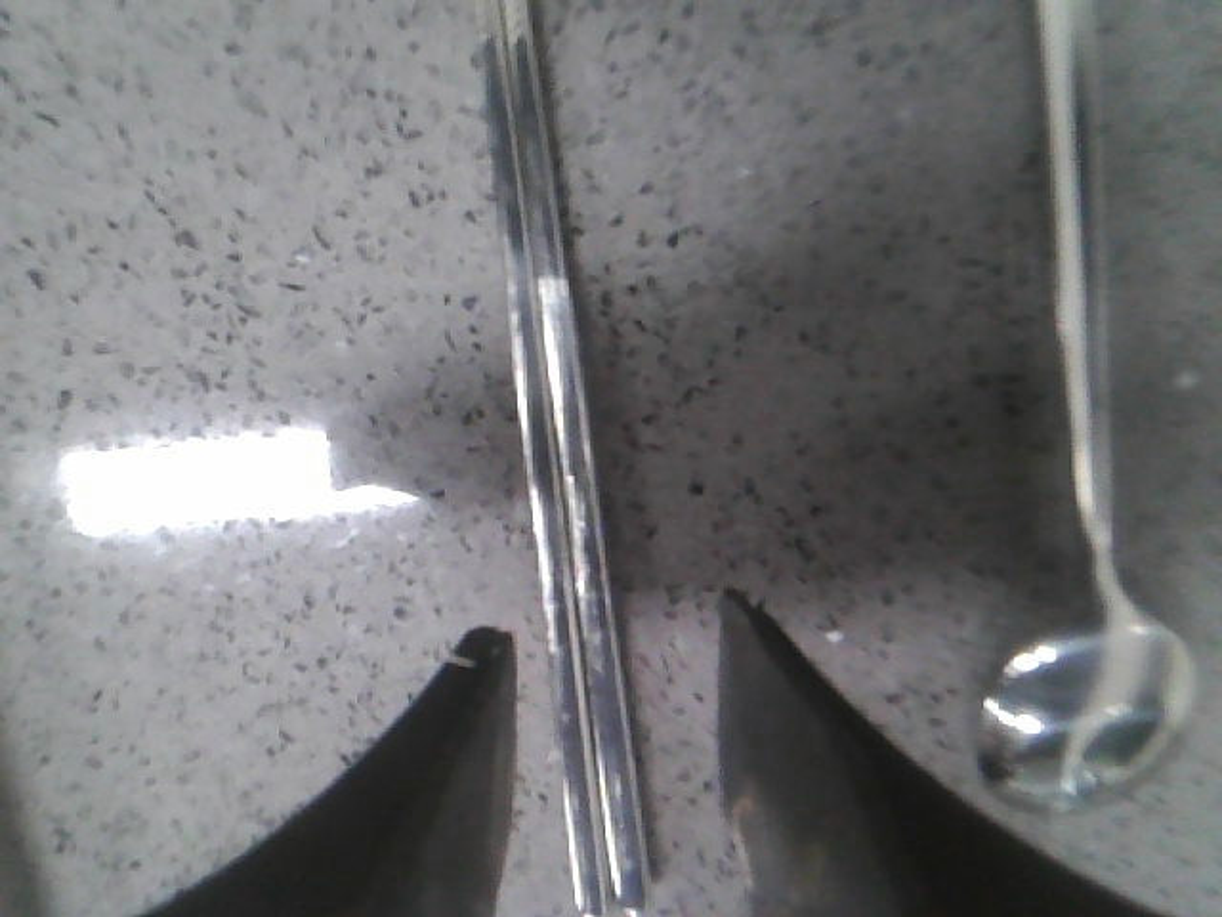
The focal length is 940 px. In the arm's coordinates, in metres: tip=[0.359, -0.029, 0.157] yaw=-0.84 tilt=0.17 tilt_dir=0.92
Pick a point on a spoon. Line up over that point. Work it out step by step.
Spoon: pixel (1083, 707)
Where the gripper would land: (634, 571)
Offset right in the picture ≈ 0.079 m
Offset up in the picture ≈ -0.028 m
Picture right, in the arm's axes = (cos(yaw), sin(yaw)) = (cos(-0.84), sin(-0.84)) = (0.667, -0.745)
Picture up, in the arm's axes = (-sin(yaw), cos(yaw)) = (0.745, 0.667)
Move = offset right × picture right + offset up × picture up = 0.079 × (0.667, -0.745) + (-0.028) × (0.745, 0.667) = (0.032, -0.078) m
Goal = tip + move = (0.359, -0.029) + (0.032, -0.078) = (0.391, -0.107) m
Distance to move = √(0.032² + (-0.078)²) = 0.084 m
Lined up to begin with (within 0.02 m)? 0.084 ≥ 0.02, so no
